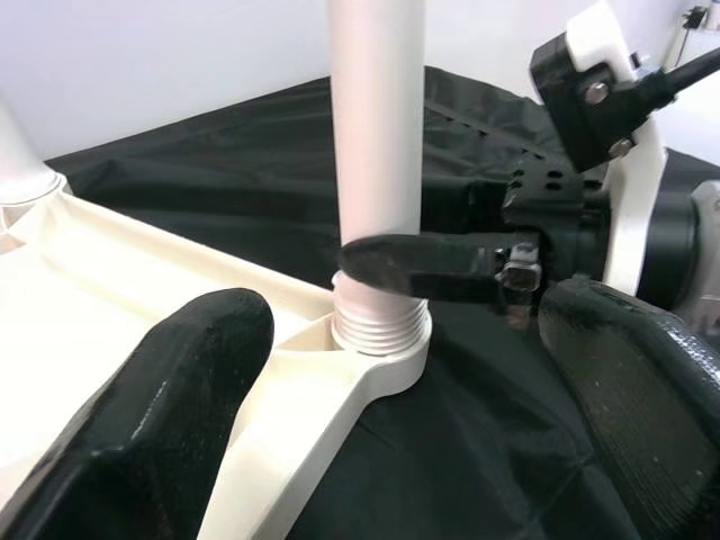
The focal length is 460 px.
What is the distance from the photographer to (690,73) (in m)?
0.126

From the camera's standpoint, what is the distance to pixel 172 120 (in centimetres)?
53.0

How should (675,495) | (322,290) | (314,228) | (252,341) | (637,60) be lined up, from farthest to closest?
1. (314,228)
2. (322,290)
3. (637,60)
4. (252,341)
5. (675,495)

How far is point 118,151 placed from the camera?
0.463 metres

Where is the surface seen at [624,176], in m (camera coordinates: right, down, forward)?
(0.079, -0.027, 0.139)

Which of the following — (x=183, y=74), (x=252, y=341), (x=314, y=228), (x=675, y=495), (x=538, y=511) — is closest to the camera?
(x=675, y=495)

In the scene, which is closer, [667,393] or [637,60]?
[667,393]

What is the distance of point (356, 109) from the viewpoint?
0.550 ft

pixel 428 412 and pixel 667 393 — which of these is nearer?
pixel 667 393

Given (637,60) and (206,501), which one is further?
(637,60)

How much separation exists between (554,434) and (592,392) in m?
0.162

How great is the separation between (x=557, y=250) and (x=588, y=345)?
0.084m

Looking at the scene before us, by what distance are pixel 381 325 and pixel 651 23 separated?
100.0 cm

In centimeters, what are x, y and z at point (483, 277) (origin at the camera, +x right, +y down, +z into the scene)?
(4.2, 0.4, 16.0)

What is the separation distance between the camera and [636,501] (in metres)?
0.069

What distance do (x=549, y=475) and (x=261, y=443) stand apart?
13.2 centimetres

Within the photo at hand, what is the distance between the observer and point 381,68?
15.9 cm

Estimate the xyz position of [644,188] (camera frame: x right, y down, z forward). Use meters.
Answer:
(0.085, -0.023, 0.138)

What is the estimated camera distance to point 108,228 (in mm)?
326

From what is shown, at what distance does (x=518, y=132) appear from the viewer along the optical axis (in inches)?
18.72

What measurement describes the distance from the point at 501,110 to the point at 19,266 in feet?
1.550

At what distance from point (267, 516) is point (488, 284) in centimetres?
12.7

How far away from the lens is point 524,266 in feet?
0.499
